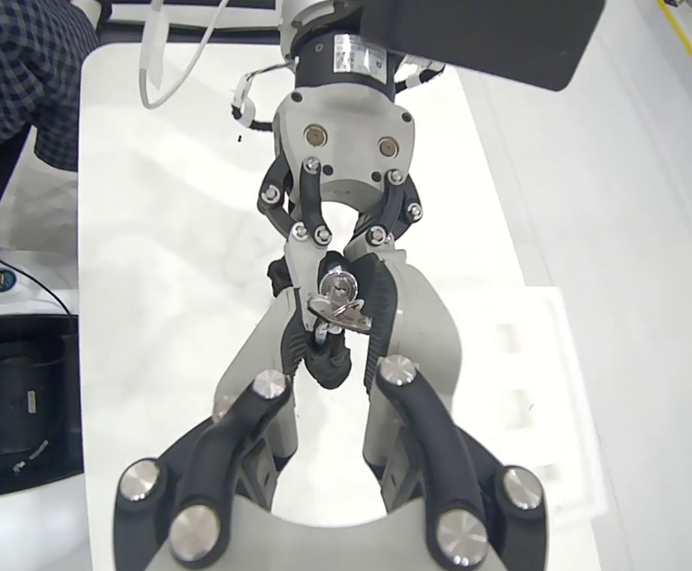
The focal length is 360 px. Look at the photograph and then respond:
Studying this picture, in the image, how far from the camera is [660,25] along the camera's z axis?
217.1 centimetres

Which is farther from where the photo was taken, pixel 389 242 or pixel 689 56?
pixel 689 56

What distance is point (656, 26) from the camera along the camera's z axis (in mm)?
2154

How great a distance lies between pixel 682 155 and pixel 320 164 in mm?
2506

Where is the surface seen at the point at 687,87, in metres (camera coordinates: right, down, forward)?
(2.103, -1.226, 2.012)

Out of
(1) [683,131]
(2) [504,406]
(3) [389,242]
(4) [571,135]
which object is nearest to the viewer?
(3) [389,242]

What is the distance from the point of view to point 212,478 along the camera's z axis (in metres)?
0.062

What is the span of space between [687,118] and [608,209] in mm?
1111

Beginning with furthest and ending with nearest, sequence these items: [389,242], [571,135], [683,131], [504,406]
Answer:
[683,131], [571,135], [504,406], [389,242]

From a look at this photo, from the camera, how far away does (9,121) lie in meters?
0.476

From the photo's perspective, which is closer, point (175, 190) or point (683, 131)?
point (175, 190)

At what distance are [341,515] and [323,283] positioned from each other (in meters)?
0.358

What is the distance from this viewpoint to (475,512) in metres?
0.059

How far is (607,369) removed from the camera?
49.91 inches

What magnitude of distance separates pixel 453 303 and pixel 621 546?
1.299 metres

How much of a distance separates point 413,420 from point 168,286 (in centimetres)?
41.7

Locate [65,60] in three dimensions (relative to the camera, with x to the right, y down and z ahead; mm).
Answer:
(-420, -338, 500)

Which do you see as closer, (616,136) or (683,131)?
(616,136)

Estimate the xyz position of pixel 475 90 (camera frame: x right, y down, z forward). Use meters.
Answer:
(0.567, -0.858, 1.540)

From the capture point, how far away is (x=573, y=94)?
170.1 centimetres

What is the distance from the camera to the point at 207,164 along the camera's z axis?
0.476 m

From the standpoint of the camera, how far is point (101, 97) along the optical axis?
1.537 feet

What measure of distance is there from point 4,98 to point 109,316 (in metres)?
0.355
